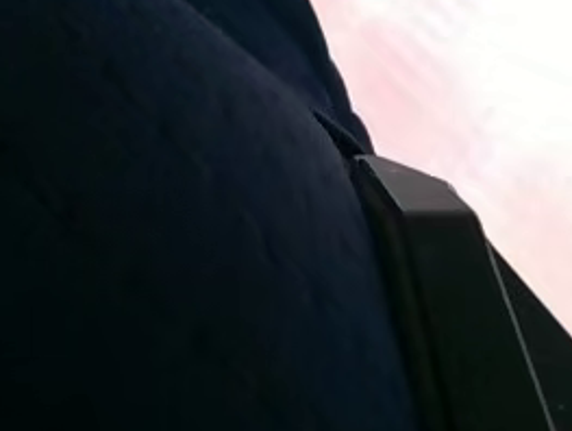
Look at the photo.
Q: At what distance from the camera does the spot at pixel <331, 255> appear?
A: 7.0 centimetres
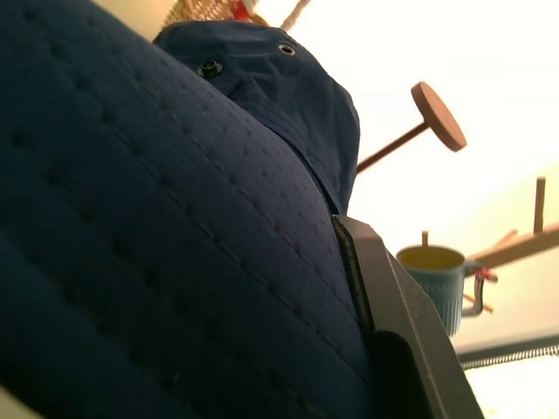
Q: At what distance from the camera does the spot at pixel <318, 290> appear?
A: 6.1 centimetres
